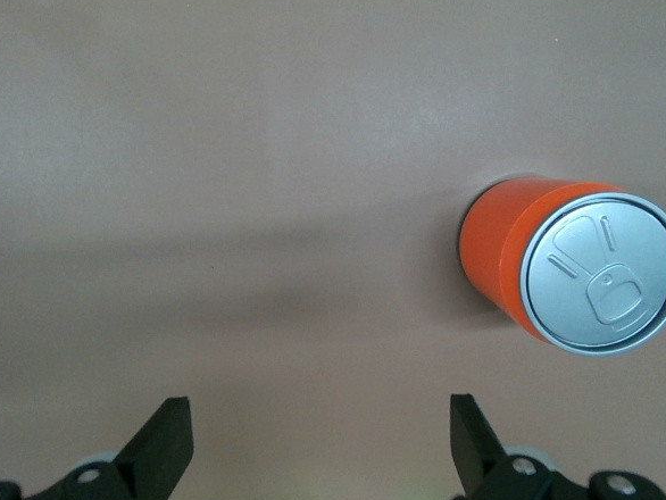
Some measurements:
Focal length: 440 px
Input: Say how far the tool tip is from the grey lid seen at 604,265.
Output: approx 37.3 cm
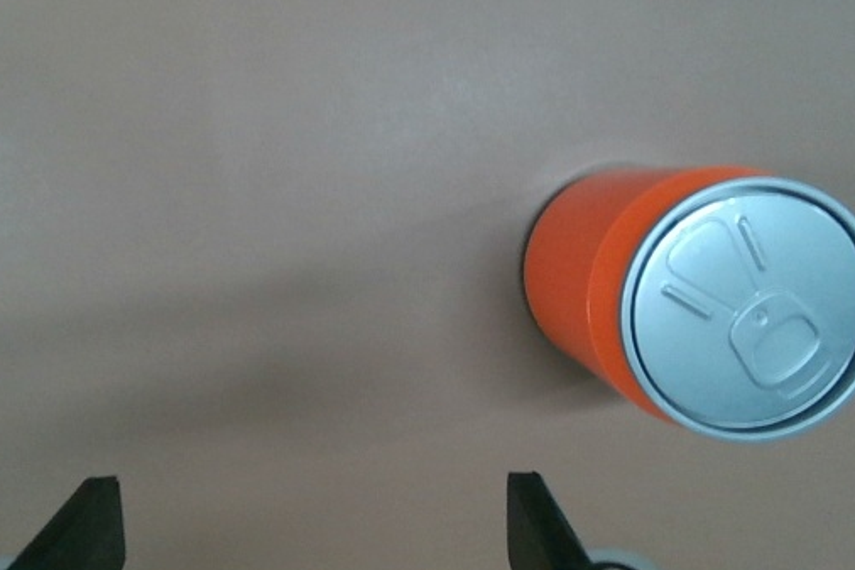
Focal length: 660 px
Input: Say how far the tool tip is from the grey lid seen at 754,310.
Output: approx 35.0 cm
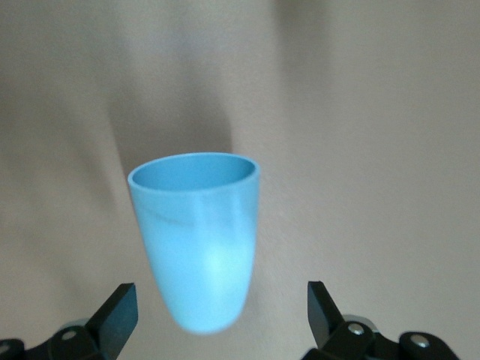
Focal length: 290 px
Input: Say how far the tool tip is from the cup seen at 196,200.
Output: approx 5.7 cm
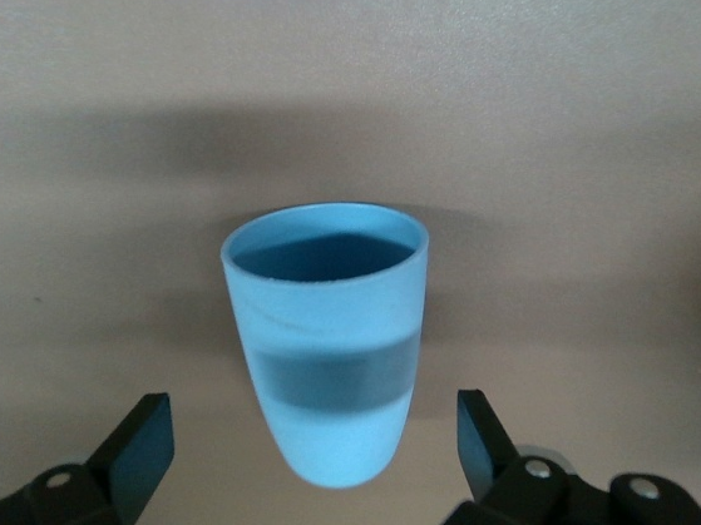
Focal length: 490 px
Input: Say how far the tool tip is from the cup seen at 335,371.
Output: approx 1.7 cm
